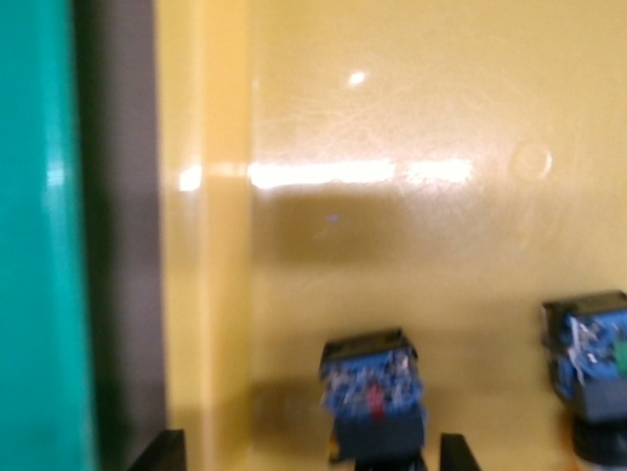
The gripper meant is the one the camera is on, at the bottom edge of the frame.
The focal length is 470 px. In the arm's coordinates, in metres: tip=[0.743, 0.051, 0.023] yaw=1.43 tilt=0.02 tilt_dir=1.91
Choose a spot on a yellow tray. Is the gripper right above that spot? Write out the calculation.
Yellow tray: at (443, 105)
Where the gripper would land: (319, 409)
Gap right in the image ≈ 0.049 m
Gap up in the image ≈ 0.122 m
Image right, in the arm's axes = (cos(yaw), sin(yaw)) = (cos(1.43), sin(1.43)) = (0.140, 0.990)
Image up, in the arm's axes = (-sin(yaw), cos(yaw)) = (-0.990, 0.140)
Move = gap right * image right + gap up * image up = 0.049 * (0.140, 0.990) + 0.122 * (-0.990, 0.140) = (-0.114, 0.066) m
Goal = tip + move = (0.743, 0.051) + (-0.114, 0.066) = (0.629, 0.117) m
Length of the move = sqrt((-0.114)^2 + 0.066^2) = 0.132 m
Lined up (within 0.02 m)? 0.132 >= 0.02, so no
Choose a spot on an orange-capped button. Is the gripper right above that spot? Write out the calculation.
Orange-capped button: at (376, 404)
Where the gripper would land: (319, 409)
Gap right in the image ≈ 0.022 m
Gap up in the image ≈ 0.012 m
Image right, in the arm's axes = (cos(yaw), sin(yaw)) = (cos(1.43), sin(1.43)) = (0.140, 0.990)
Image up, in the arm's axes = (-sin(yaw), cos(yaw)) = (-0.990, 0.140)
Move = gap right * image right + gap up * image up = 0.022 * (0.140, 0.990) + 0.012 * (-0.990, 0.140) = (-0.009, 0.023) m
Goal = tip + move = (0.743, 0.051) + (-0.009, 0.023) = (0.734, 0.074) m
Length of the move = sqrt((-0.009)^2 + 0.023^2) = 0.025 m
Lined up (within 0.02 m)? 0.025 >= 0.02, so no
